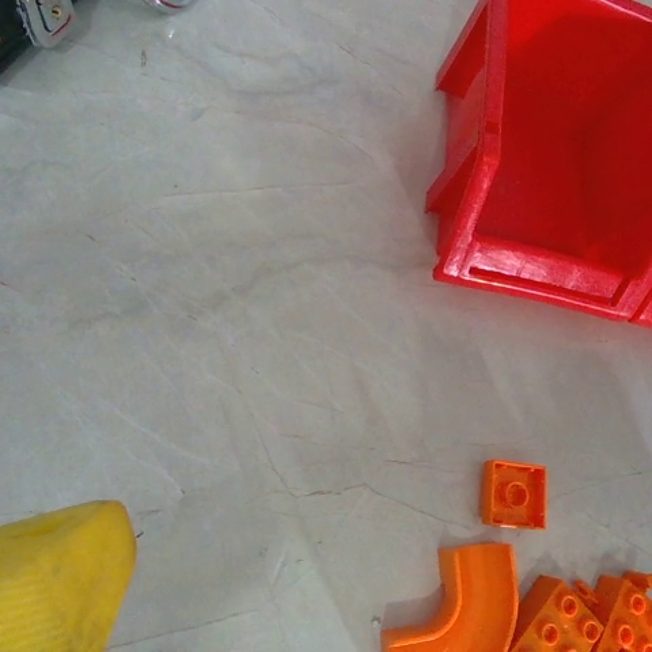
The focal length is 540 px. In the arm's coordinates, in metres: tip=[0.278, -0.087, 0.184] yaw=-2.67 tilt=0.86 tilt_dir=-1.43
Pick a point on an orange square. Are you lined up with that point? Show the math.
Orange square: at (512, 488)
Spot straight below the gripper: (269, 523)
Gap right in the image ~ 0.121 m
Gap up in the image ~ 0.016 m
Image right, in the arm's axes = (cos(yaw), sin(yaw)) = (cos(-2.67), sin(-2.67)) = (-0.891, -0.454)
Image up, in the arm's axes = (-sin(yaw), cos(yaw)) = (0.454, -0.891)
Move = gap right * image right + gap up * image up = 0.121 * (-0.891, -0.454) + 0.016 * (0.454, -0.891) = (-0.101, -0.069) m
Target = tip + move = (0.278, -0.087) + (-0.101, -0.069) = (0.177, -0.156) m
Distance to move = sqrt((-0.101)**2 + (-0.069)**2) = 0.122 m
Lined up (within 0.02 m)? 0.122 >= 0.02, so no
